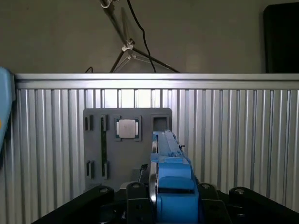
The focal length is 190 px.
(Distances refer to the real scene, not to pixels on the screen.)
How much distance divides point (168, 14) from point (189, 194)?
4.423 feet

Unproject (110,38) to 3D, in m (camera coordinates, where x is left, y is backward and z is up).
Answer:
(0.259, -1.282, 0.485)

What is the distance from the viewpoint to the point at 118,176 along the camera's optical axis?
1.480 feet

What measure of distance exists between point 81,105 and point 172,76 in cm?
22.3

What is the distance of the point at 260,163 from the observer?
454 millimetres

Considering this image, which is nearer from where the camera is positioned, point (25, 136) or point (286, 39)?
point (25, 136)

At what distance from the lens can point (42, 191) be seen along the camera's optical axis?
0.459 m

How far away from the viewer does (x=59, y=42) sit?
4.227ft

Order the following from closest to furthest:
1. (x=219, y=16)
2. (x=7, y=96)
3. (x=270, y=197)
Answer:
1. (x=7, y=96)
2. (x=270, y=197)
3. (x=219, y=16)

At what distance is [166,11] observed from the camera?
4.147ft

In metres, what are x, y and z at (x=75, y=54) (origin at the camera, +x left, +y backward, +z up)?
(0.494, -1.286, 0.384)

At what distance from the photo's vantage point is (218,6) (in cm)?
126.2

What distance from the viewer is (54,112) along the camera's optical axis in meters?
0.458

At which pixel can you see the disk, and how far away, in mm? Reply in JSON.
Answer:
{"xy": [170, 175], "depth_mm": 115}

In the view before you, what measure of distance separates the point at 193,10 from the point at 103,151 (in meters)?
1.186

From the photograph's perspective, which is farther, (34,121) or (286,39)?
(286,39)

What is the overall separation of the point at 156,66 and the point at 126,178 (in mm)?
875

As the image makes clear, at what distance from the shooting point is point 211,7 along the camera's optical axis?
1.262 m
